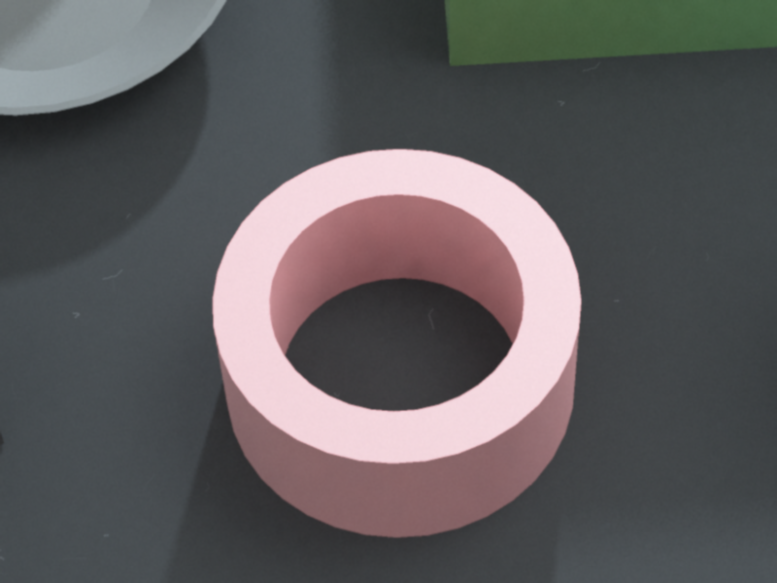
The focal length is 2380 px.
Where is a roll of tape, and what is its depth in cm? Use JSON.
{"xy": [394, 238], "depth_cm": 75.0}
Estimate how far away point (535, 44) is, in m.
0.807
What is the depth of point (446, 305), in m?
0.764
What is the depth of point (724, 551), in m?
0.715
